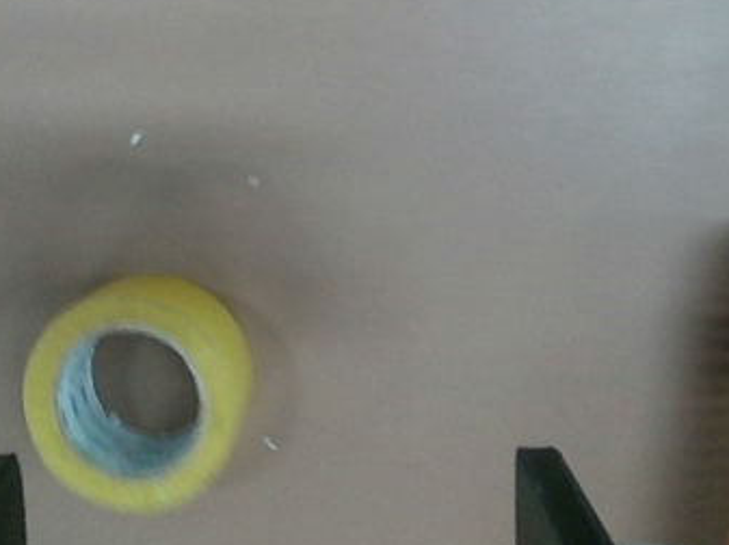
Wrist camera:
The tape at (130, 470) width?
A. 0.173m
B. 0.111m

B. 0.111m

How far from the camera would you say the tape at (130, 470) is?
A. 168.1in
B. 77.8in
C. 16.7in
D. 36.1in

C. 16.7in

